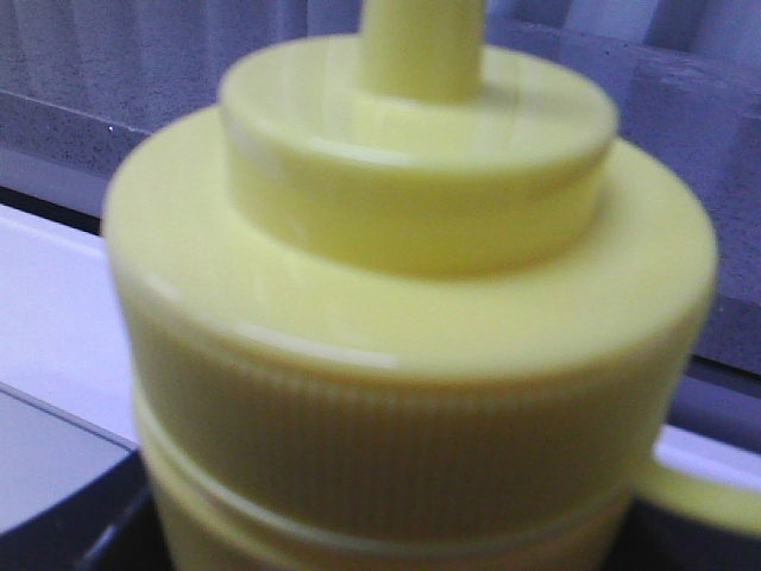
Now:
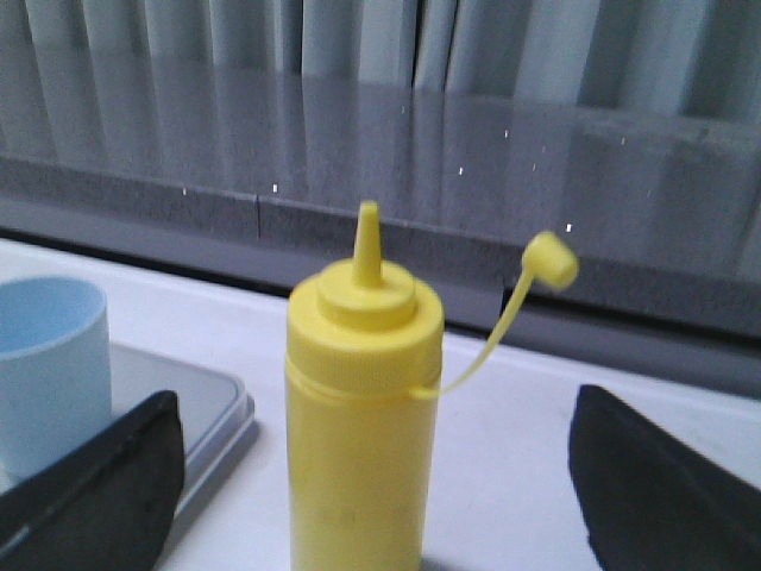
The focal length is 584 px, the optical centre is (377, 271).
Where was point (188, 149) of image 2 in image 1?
[134, 62]
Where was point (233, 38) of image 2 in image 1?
out of view
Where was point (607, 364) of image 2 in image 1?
[696, 432]
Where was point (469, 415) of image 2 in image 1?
hidden
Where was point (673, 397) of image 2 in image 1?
out of view
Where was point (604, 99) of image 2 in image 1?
[677, 39]
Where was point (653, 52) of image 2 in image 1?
out of view
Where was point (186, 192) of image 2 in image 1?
[112, 128]
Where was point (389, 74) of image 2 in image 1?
out of view
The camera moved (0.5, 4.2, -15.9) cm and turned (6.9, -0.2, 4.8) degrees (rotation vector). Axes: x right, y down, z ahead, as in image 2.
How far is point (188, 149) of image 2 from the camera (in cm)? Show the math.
Same point in image 1: (134, 62)
Lens distortion: small
Corrected for the turn = (134, 62) rotated by (-6.9, 0.2, -4.8) degrees = (131, 159)
Disparity in x = 131 - 188 = -57 px
Pixels from centre = 131 - 377 = -246 px
Depth = (focal length * move right - pixels from centre * move ahead) / disparity = (584 * 0.5 - (-246) * (-15.9)) / (-57) = (292 - 3911.4) / (-57) = -3619.4 / (-57) = 63.5 cm
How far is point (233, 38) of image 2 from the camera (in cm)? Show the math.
Same point in image 1: out of view, so can't triangulate
Depth by eye: about 113.7 cm
